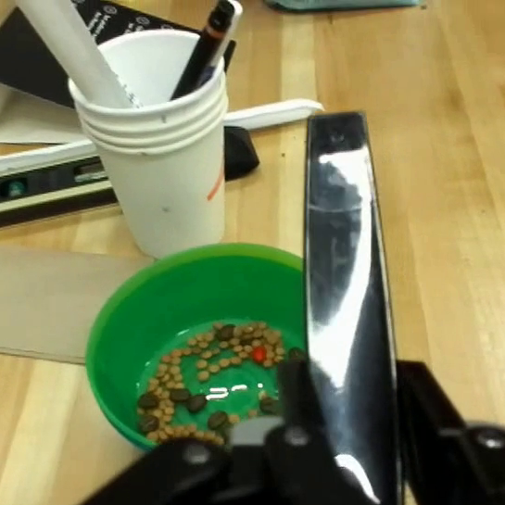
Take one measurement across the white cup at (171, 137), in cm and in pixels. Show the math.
True size ≈ 6.6 cm
Edge pixels: (101, 160), (222, 122)
Size in the image = √((222 - 101)² + (160 - 122)²) = 127 px
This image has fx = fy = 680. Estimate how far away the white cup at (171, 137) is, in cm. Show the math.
Distance from the camera = focal length × true size / size in the image = 680 × 6.6 / 127 = 35.3 cm
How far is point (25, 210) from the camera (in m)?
0.444
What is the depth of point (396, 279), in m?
0.388
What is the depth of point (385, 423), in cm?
15.1
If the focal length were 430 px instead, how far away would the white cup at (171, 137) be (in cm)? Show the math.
Distance from the camera = focal length × true size / size in the image = 430 × 6.6 / 127 = 22.3 cm
